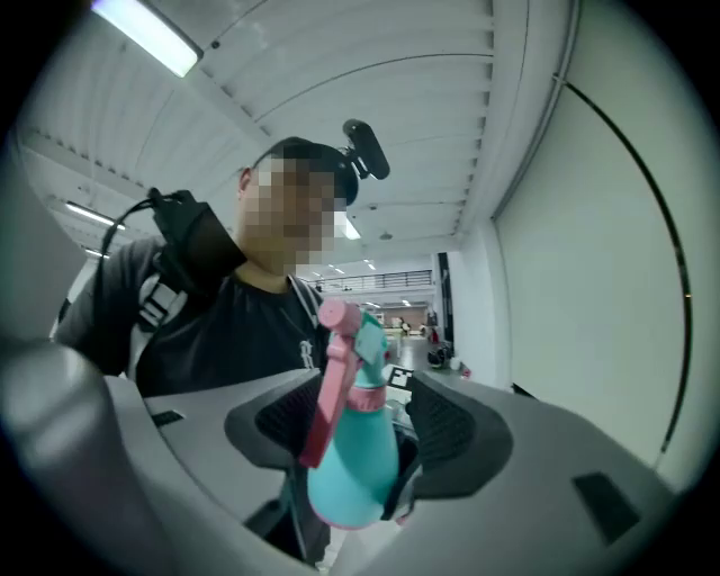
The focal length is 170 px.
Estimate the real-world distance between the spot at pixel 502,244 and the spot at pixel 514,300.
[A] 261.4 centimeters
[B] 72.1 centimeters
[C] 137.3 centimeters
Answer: [B]
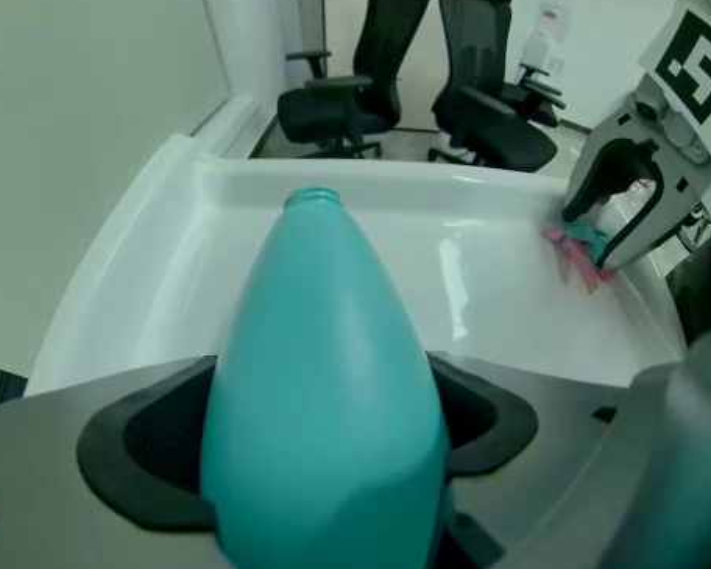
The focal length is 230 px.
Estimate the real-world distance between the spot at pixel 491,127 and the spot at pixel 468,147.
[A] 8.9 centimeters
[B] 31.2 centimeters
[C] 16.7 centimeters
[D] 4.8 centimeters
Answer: [C]
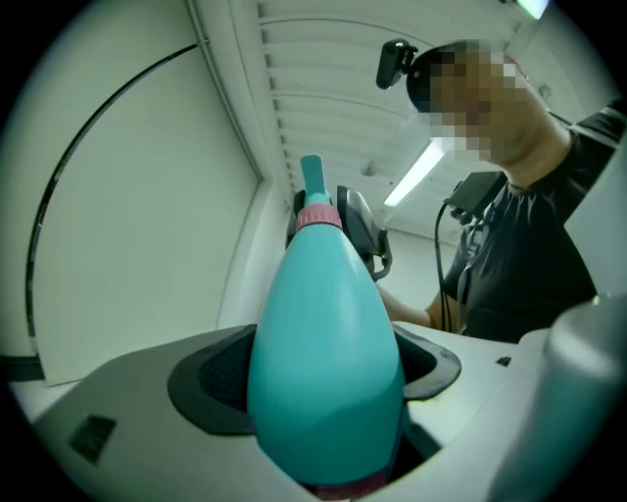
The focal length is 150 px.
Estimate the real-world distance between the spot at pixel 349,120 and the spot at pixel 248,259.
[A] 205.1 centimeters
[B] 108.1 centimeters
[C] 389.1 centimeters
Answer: [A]
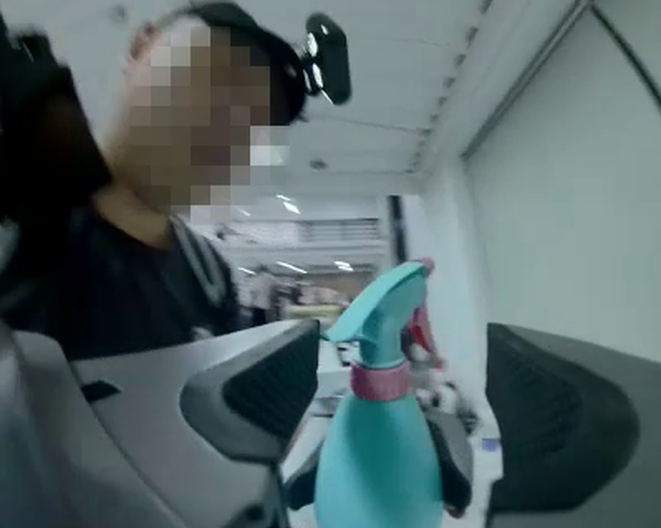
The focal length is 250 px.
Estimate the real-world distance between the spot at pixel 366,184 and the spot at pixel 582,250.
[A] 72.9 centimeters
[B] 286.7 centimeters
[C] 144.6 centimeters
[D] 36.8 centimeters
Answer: [B]
